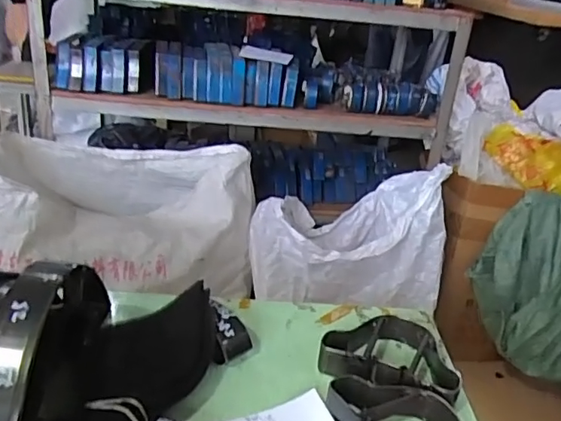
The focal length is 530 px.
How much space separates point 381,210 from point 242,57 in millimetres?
536

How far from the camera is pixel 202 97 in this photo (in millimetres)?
1314

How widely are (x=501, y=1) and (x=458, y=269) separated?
96.6 centimetres

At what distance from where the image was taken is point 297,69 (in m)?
1.391

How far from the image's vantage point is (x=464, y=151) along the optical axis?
1.394m

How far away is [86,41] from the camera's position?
4.346ft

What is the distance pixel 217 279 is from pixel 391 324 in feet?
2.510

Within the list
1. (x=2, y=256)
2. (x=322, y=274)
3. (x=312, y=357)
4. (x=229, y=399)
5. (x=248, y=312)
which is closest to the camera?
(x=229, y=399)

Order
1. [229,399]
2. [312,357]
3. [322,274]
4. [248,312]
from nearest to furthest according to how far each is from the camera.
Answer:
1. [229,399]
2. [312,357]
3. [248,312]
4. [322,274]

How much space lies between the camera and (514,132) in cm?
148.0

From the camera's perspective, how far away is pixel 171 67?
128.0cm

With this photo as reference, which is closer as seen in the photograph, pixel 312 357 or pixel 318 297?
pixel 312 357

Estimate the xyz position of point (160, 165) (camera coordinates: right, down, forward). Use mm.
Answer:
(-305, -115, 1352)

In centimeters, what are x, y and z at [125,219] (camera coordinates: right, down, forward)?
(-35.0, 2.0, 121.0)

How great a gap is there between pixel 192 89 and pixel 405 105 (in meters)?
0.597

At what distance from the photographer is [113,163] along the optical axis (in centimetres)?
132.1

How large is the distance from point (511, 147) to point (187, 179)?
0.900 meters

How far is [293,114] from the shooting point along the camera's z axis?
1370mm

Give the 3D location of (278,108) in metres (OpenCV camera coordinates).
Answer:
(-0.006, -0.263, 1.356)

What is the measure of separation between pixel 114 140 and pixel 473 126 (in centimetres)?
102.7

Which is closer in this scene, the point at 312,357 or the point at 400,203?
the point at 312,357

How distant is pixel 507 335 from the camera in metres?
1.336

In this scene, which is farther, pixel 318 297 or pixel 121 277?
pixel 318 297
